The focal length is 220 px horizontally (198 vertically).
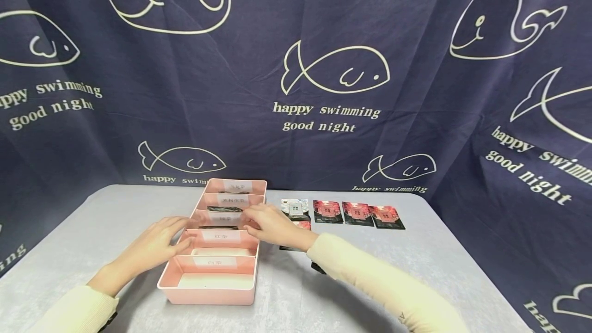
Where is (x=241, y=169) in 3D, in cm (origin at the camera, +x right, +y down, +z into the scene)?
(-14.0, 1.0, 61.6)

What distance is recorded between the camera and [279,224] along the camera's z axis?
1.302ft

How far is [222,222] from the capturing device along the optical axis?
1.711ft

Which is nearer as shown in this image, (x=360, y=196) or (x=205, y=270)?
(x=205, y=270)

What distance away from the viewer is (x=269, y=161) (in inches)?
23.56

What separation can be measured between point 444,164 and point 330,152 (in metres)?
0.368

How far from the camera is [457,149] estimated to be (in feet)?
2.035

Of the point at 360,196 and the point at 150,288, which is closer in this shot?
the point at 150,288

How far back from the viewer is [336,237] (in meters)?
0.365

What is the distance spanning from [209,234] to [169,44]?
0.424 meters

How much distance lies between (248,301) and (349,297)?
19.6 cm

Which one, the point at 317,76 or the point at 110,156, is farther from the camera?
the point at 110,156

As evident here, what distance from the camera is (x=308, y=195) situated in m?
0.674

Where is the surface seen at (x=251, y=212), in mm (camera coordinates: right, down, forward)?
(-76, 100, 425)

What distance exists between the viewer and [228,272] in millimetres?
446

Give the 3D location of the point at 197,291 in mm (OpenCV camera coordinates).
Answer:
(-167, 250, 391)

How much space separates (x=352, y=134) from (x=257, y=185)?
29.8 cm

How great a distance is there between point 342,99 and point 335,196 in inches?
13.09

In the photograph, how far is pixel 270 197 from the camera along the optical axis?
2.162 ft

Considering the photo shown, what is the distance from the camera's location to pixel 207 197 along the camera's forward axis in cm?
56.2

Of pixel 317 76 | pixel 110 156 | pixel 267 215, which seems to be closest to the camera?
pixel 267 215

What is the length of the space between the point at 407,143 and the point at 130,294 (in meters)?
0.735

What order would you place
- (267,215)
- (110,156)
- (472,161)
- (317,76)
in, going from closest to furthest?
(267,215) → (317,76) → (472,161) → (110,156)
